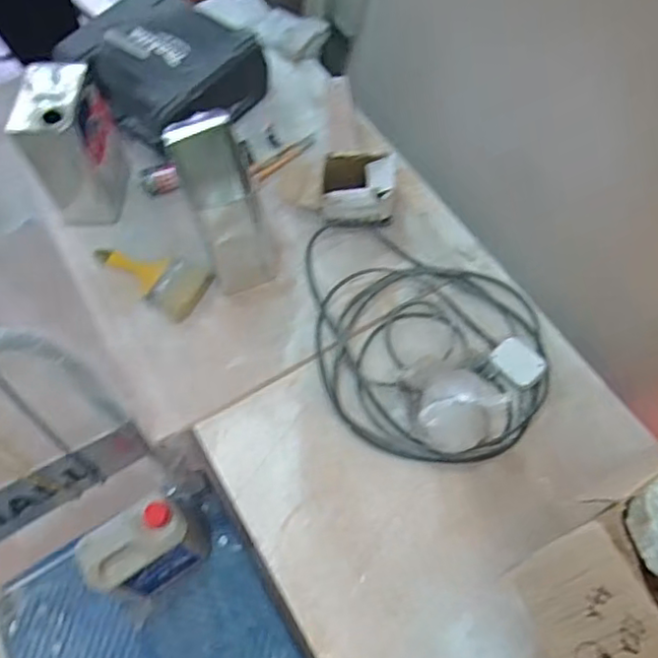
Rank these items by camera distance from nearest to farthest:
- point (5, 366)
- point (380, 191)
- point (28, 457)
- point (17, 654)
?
point (5, 366) → point (28, 457) → point (380, 191) → point (17, 654)

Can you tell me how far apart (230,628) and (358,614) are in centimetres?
41.5

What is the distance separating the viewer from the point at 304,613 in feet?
2.940

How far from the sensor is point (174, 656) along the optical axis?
118.6cm

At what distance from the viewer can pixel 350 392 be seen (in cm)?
104.0

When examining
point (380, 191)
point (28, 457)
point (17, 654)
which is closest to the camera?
point (28, 457)

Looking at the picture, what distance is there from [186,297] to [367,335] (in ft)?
1.036

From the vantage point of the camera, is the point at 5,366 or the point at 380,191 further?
the point at 380,191

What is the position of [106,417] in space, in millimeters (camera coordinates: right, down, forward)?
(-316, 125, 916)

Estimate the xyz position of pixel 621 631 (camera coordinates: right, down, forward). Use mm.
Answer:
(286, 297, 631)

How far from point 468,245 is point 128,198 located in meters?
0.635

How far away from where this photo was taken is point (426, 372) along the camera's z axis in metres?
0.989

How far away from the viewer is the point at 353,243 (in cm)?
112.0

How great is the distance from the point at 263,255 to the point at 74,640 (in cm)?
81.1

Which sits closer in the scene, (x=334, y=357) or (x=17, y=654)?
(x=334, y=357)

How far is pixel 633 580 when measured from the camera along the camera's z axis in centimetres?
62.9

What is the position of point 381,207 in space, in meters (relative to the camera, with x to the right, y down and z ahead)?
(0.092, -0.213, 1.125)

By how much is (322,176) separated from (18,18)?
104.8 cm

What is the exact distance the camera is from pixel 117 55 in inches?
45.63

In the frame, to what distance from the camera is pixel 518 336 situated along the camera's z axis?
106.0 centimetres

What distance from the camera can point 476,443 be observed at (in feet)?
3.054

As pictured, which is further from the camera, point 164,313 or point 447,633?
point 164,313

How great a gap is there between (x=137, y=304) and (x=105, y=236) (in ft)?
0.590
